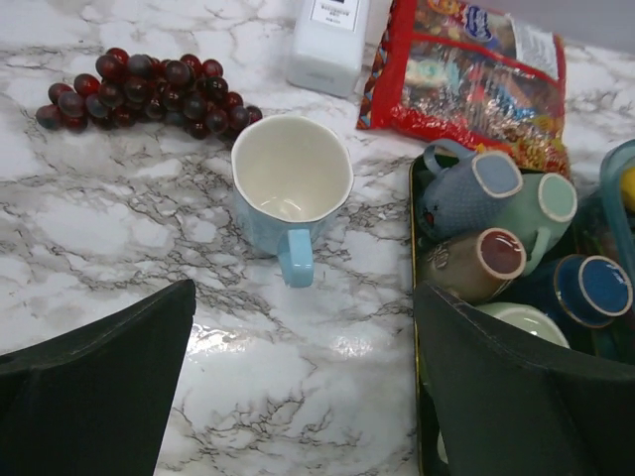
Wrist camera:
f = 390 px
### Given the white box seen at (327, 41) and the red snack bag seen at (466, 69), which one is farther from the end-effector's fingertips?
the red snack bag

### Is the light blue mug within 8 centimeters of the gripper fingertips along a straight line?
nope

